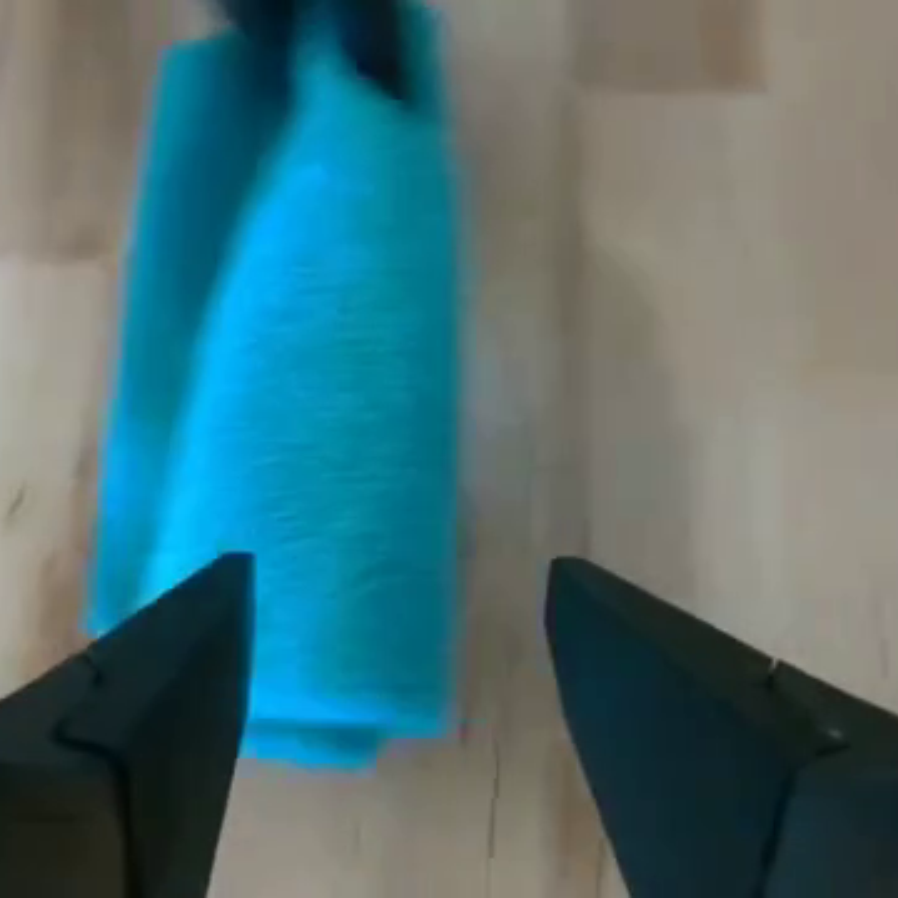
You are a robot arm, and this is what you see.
> I need the approach-axis distance from the fingertips to the teal-blue microfiber towel seen at <283, 422>. Use centimetres. Format: JSON
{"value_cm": 2.9}
> in the cam frame, jaws up or down toward the teal-blue microfiber towel seen at <283, 422>
Format: JSON
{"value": "up"}
> Measure the sideways offset of the teal-blue microfiber towel seen at <283, 422> from the jaws. Use centimetres. Format: JSON Count right as positive.
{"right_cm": -2.0}
